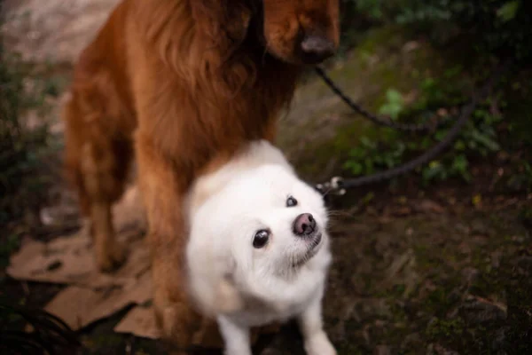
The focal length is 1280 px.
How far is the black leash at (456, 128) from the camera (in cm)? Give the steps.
Edge pixels: (314, 67), (504, 67)
Actual span ≈ 21.8 cm
Span in the image = 504 − 314 = 190 px
Depth = focal length × actual span / span in the image = 1280 × 21.8 / 190 = 146.9 cm
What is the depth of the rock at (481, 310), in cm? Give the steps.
Edge pixels: (461, 304), (506, 317)
Actual span ≈ 4.6 cm
Span in the image = √((506 − 461)² + (317 − 304)²) = 47 px
Depth = focal length × actual span / span in the image = 1280 × 4.6 / 47 = 125.3 cm
